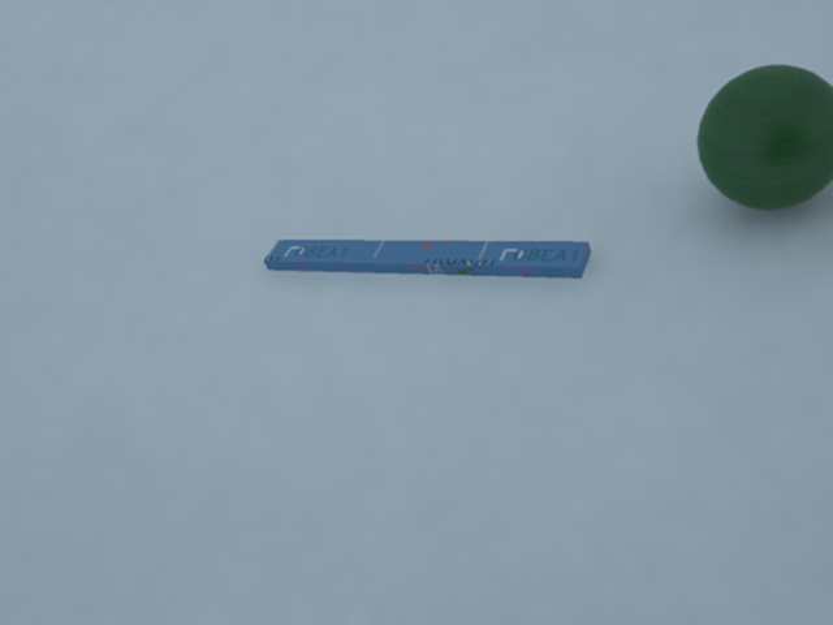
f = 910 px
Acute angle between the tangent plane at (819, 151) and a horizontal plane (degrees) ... 77
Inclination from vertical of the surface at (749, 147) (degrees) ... 27
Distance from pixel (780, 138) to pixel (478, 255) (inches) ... 3.9
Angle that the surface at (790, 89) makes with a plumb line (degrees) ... 67
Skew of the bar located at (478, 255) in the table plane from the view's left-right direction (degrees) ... 22
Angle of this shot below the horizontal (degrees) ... 39
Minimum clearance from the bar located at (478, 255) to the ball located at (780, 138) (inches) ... 1.6
